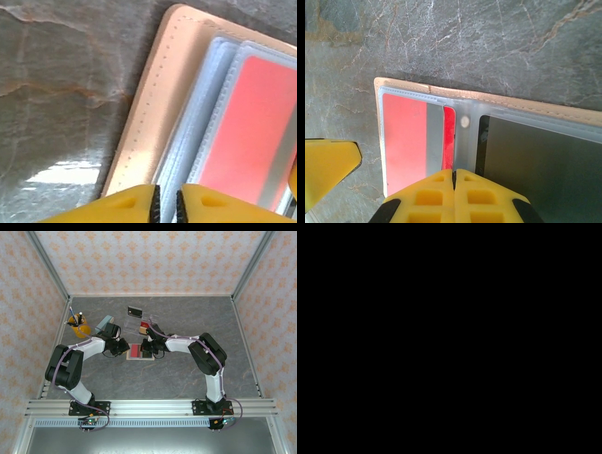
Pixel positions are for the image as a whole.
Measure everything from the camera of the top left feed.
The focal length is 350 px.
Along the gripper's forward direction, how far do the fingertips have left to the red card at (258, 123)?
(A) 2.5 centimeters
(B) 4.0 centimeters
B
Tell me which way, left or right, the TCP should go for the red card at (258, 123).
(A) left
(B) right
B
